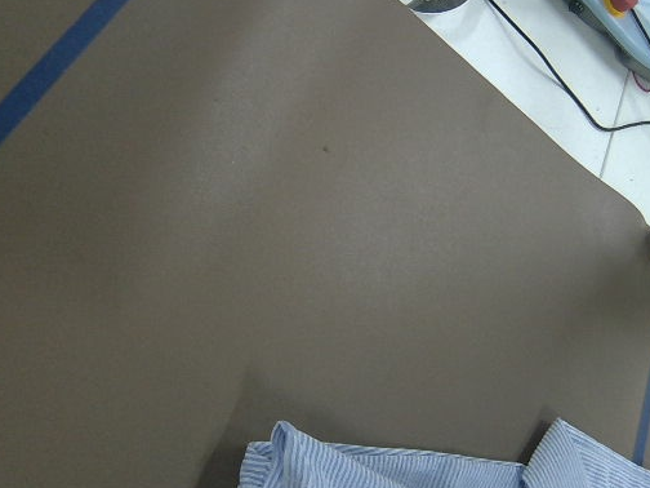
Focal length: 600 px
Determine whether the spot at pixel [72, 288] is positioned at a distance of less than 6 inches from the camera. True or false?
False.
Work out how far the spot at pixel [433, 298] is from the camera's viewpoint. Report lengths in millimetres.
324 millimetres or so.
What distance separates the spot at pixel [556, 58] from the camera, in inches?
The spot at pixel [556, 58] sits about 23.0 inches away.
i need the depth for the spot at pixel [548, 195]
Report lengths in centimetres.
Roughly 38.3 centimetres.
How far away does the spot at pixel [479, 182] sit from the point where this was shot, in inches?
That's 14.0 inches.
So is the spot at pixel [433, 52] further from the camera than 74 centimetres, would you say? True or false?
False.
